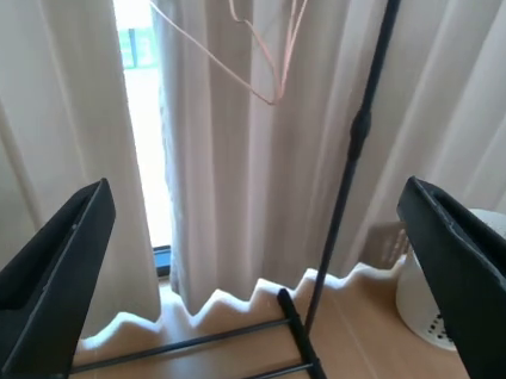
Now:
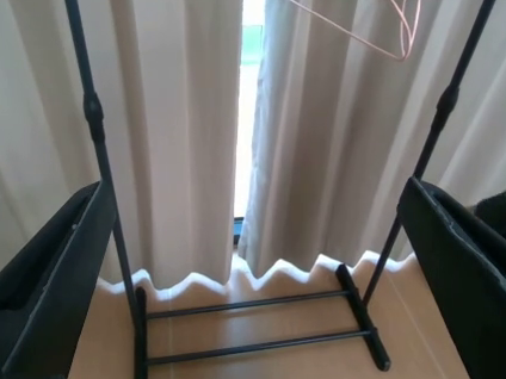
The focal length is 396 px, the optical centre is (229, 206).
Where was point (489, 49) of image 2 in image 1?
[408, 61]
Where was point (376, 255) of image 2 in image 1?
[316, 274]
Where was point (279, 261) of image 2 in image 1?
[216, 291]
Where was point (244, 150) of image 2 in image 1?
[157, 183]
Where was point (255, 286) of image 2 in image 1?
[193, 322]
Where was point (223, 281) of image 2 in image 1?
[155, 320]
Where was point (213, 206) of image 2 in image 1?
[128, 241]
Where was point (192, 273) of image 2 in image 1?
[121, 313]
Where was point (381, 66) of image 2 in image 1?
[298, 82]
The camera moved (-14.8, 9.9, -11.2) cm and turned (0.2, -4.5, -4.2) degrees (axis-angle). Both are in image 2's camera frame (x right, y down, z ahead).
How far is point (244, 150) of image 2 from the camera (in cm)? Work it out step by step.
In image 1: (157, 183)
Lens distortion: small
Without the rotation = (157, 183) rotated by (-0.2, 4.5, 4.2) degrees = (191, 181)
Shift in x = 191 - 244 = -53 px
Pixels from centre = 191 - 229 = -38 px
Depth = (focal length * move right - pixels from centre * move ahead) / shift = (396 * (-14.8) - (-38) * (-11.2)) / (-53) = (-5860.8 - 425.6) / (-53) = -6286.4 / (-53) = 118.6 cm
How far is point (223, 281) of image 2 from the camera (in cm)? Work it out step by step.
In image 1: (155, 320)
Lens distortion: small
Without the rotation = (155, 320) rotated by (-0.2, 4.5, 4.2) degrees = (179, 316)
Shift in x = 179 - 223 = -44 px
Pixels from centre = 179 - 229 = -50 px
Depth = (focal length * move right - pixels from centre * move ahead) / shift = (396 * (-14.8) - (-50) * (-11.2)) / (-44) = (-5860.8 - 560) / (-44) = -6420.8 / (-44) = 145.9 cm
